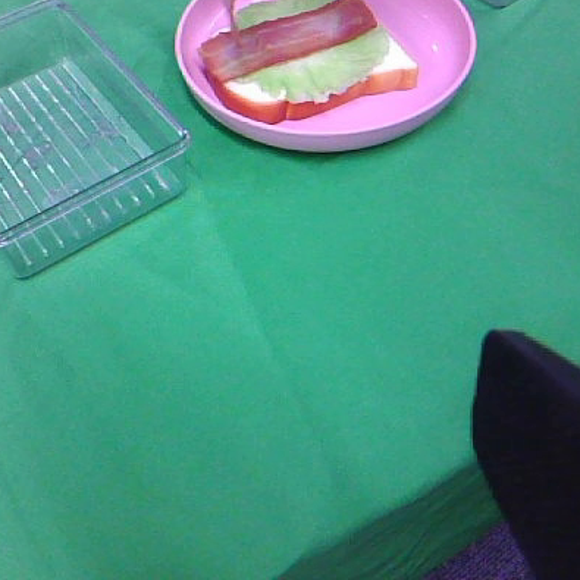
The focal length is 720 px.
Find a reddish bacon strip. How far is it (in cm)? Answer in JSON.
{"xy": [237, 52], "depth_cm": 51.2}
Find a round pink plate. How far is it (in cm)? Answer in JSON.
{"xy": [413, 3], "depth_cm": 55.7}
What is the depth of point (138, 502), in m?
0.348
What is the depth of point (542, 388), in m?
0.100
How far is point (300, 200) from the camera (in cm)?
46.2
